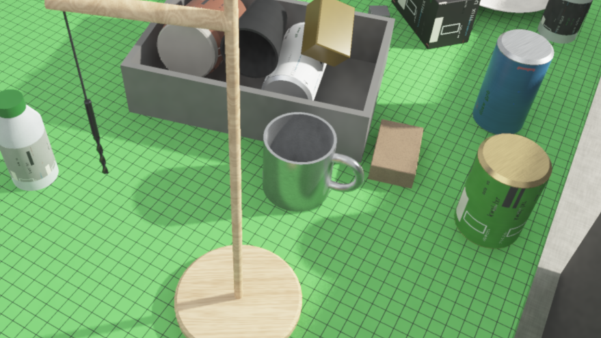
Prompt: the depth at the point at (591, 166)?
(A) 952 cm
(B) 98 cm
(C) 446 cm
(D) 209 cm
Response: (D) 209 cm

Prompt: In this picture, how far from the camera is the point at (297, 150)?
(A) 16 cm
(B) 75 cm
(C) 35 cm
(D) 8 cm
Response: (B) 75 cm

Prompt: does the camera sit more than 40 cm from the mug seen at (303, 177)
(A) Yes
(B) No
Response: (A) Yes

Prompt: How far away from the viewer does the box seen at (396, 154) sit?
(A) 113 cm
(B) 75 cm
Response: (B) 75 cm

Prompt: how far away is the mug seen at (303, 177) from the block seen at (327, 31)
(A) 45 cm
(B) 21 cm
Response: (B) 21 cm

Prompt: Range to the block seen at (327, 31)?
(A) 20 cm
(B) 78 cm
(C) 50 cm
(D) 32 cm
Response: (B) 78 cm

